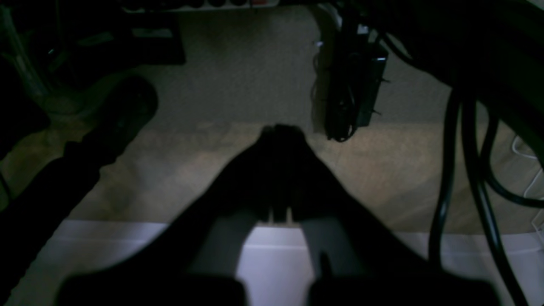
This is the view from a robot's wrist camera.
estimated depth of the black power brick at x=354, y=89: 0.576 m
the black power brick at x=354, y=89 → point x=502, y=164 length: 0.653 m
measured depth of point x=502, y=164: 0.786 m
